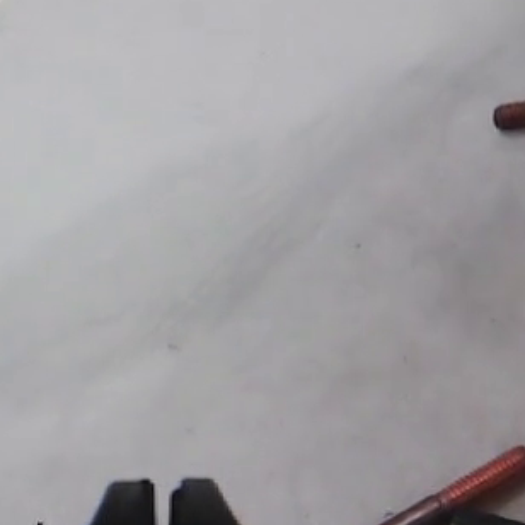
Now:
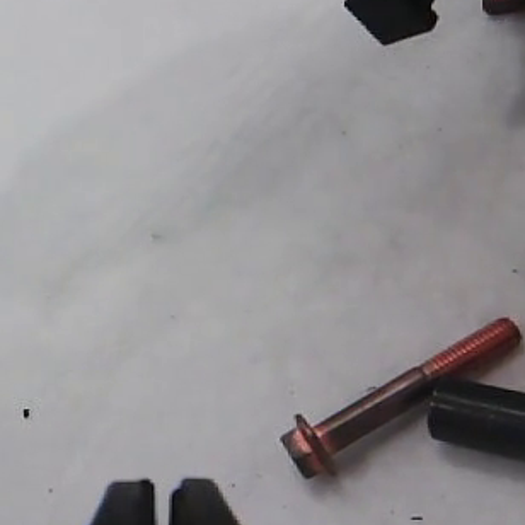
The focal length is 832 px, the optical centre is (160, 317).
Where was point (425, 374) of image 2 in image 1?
[442, 502]
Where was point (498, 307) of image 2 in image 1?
[515, 434]
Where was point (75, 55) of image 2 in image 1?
[97, 161]
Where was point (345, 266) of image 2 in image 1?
[359, 383]
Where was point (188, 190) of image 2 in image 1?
[203, 299]
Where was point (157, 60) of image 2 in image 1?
[175, 168]
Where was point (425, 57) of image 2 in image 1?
[437, 171]
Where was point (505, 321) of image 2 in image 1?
[522, 449]
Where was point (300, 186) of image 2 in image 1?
[315, 299]
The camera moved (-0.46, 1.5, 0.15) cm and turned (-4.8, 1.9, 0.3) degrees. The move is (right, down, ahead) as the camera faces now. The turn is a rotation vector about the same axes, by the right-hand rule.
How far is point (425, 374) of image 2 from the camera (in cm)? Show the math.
Same point in image 1: (442, 502)
Lens distortion: small
With the camera's turn undone = (442, 502) rotated by (4.8, -1.9, -0.3) degrees = (408, 427)
Shift in y = 427 - 374 = 53 px
Pixels from centre = 427 - 317 = 110 px
Depth = (focal length · move down - pixels from centre · move ahead) / shift = (832 · 1.5 - 110 · 0.15) / 53 = (1248 - 16.5) / 53 = 1231.5 / 53 = 23.2 cm
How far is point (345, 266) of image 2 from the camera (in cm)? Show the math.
Same point in image 1: (359, 383)
Lens distortion: small
With the camera's turn undone = (359, 383) rotated by (4.8, -1.9, -0.3) degrees = (330, 312)
Shift in y = 312 - 266 = 46 px
Pixels from centre = 312 - 317 = -5 px
Depth = (focal length · move down - pixels from centre · move ahead) / shift = (832 · 1.5 - (-5) · 0.15) / 46 = (1248 - (-0.75)) / 46 = 1248.75 / 46 = 27.1 cm
